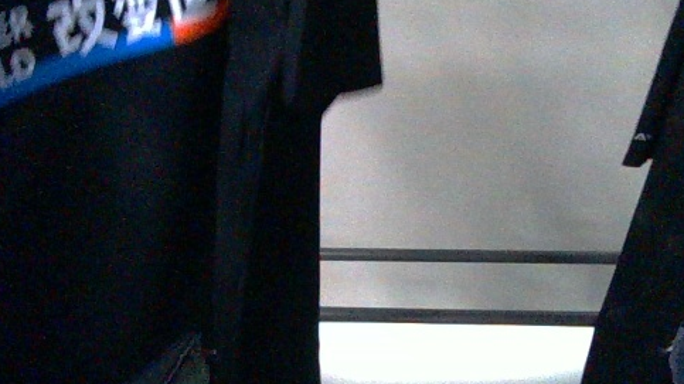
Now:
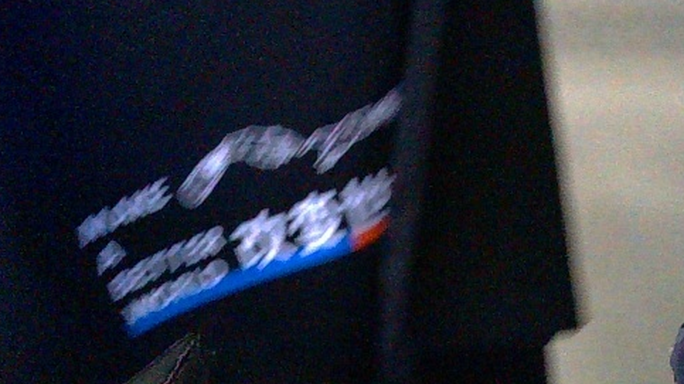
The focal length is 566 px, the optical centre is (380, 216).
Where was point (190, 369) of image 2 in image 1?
on the gripper
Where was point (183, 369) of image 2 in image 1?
on the gripper
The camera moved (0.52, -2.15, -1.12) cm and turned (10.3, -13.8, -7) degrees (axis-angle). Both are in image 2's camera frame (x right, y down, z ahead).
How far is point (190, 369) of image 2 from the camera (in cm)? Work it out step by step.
Match in image 1: it moves with the camera, so can't triangulate
Depth ≈ 9.2 cm
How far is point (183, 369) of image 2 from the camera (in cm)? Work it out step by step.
Match in image 1: it moves with the camera, so can't triangulate
Depth ≈ 9.0 cm
